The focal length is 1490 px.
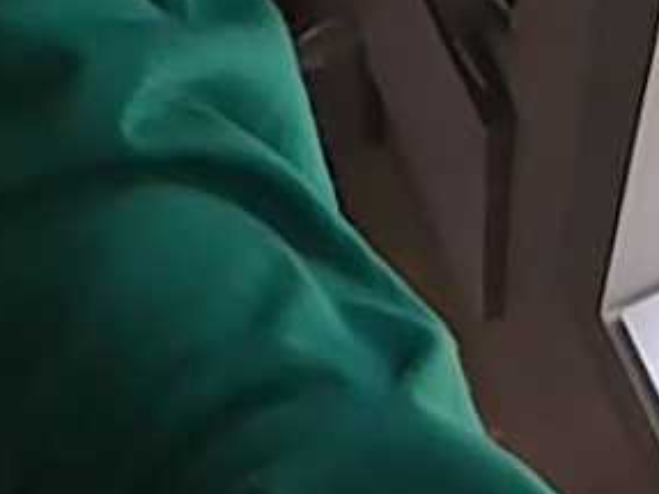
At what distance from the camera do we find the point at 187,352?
24.6 centimetres

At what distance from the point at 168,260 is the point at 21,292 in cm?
2.3

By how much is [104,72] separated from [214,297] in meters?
0.04

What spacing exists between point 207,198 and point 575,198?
790 mm

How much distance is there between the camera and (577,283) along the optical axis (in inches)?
41.86

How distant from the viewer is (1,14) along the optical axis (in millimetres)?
250

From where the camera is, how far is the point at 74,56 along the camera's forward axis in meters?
0.25

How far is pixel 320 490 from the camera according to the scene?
23.0 centimetres

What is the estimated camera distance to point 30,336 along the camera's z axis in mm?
249

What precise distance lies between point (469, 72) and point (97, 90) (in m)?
0.84

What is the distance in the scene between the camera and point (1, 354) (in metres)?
0.25

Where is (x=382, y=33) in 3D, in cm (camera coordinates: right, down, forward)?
(5.4, -21.4, 151.1)

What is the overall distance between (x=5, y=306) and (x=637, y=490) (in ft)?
2.81

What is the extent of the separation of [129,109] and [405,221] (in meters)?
1.42

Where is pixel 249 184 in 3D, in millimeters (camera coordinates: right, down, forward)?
(-14, -11, 270)

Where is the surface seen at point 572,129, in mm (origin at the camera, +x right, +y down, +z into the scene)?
(160, -78, 975)

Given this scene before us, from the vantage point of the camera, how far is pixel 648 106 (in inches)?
32.10

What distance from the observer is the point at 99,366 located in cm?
24.5
